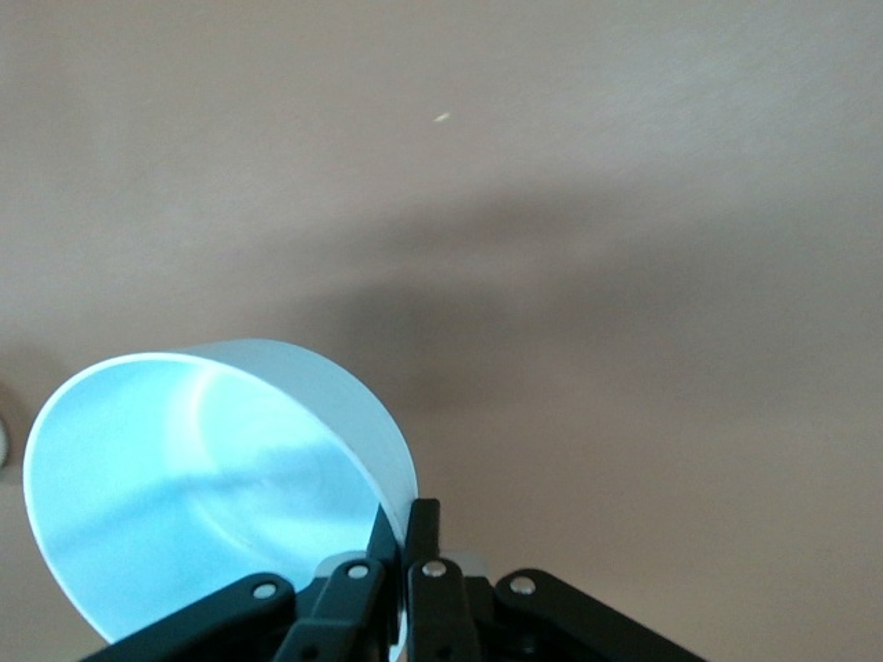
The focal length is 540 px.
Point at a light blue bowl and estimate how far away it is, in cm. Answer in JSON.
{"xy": [191, 469], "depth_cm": 19.8}
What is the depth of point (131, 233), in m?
0.402
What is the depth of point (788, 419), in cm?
31.1
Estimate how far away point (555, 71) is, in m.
0.292
